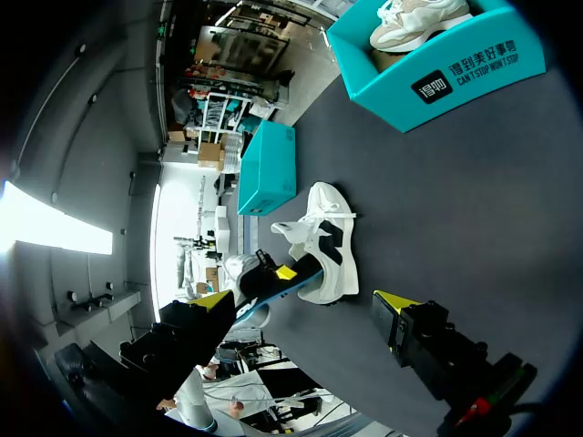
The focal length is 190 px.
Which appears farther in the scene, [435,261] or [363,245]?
[363,245]

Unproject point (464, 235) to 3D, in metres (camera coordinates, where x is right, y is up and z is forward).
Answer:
(0.232, -0.016, 0.206)

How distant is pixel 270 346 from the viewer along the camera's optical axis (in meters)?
1.995

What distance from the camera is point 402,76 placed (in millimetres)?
168

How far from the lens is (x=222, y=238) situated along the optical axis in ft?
6.948

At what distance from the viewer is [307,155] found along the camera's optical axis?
0.612m

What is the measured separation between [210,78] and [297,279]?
347.3 centimetres

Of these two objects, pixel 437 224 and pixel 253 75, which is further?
pixel 253 75

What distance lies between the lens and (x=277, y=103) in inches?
111.45

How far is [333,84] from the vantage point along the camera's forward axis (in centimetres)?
49.1

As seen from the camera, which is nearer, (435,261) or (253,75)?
(435,261)

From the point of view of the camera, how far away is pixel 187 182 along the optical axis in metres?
4.163

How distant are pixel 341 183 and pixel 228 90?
3.285m

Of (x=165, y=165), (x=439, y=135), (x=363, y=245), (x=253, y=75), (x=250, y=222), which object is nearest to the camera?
(x=439, y=135)

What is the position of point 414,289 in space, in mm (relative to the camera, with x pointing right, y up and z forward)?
(187, -111, 275)

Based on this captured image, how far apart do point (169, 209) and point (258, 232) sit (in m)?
4.206

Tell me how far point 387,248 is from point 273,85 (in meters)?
3.588

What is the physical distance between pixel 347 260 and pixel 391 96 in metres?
0.321

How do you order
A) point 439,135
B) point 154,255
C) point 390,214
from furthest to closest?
point 154,255
point 390,214
point 439,135

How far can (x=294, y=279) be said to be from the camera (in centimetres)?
37.2

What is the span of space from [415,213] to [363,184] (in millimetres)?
145

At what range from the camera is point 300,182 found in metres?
0.645

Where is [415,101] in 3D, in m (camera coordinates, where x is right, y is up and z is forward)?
(0.169, 0.186, 0.209)
